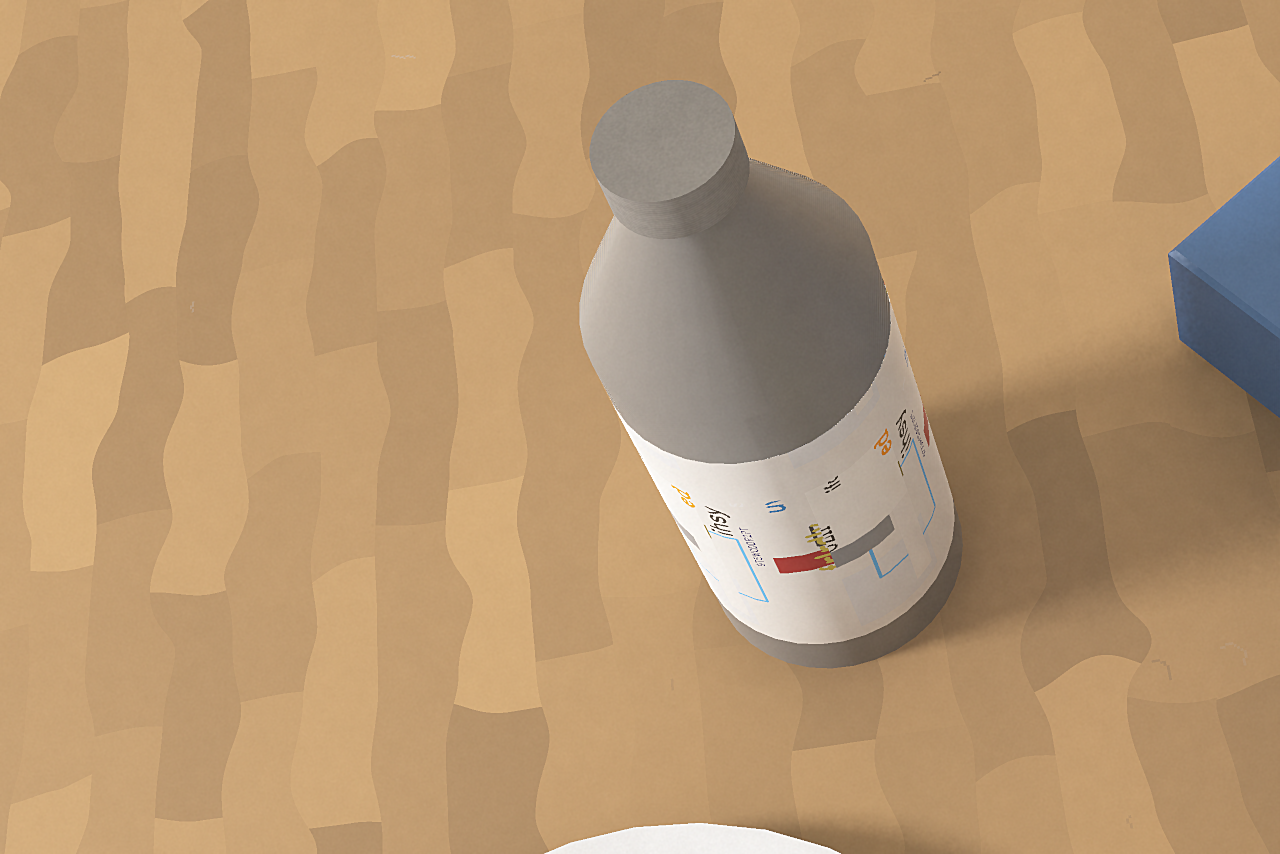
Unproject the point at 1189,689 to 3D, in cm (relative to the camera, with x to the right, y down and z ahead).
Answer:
(13.4, 6.4, 58.0)

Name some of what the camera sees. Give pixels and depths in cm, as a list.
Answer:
- bottle [765,384]: 49.8 cm

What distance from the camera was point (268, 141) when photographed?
750 millimetres

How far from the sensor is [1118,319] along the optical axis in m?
0.637

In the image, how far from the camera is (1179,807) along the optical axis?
0.566 metres

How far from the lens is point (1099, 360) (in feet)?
2.075

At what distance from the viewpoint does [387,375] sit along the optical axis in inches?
27.24

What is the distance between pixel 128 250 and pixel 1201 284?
336mm

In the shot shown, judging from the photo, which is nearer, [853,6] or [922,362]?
[922,362]

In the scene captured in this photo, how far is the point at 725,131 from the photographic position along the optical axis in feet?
1.543

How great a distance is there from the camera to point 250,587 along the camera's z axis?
0.667m

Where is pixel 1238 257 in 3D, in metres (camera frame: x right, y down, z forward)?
(0.147, -0.042, 0.586)

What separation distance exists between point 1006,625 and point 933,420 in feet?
0.211

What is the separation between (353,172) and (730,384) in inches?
10.60

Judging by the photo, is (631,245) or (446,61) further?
(446,61)

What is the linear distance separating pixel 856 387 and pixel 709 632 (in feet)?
0.422

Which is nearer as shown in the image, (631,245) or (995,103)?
(631,245)

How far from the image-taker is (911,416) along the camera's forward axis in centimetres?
54.9
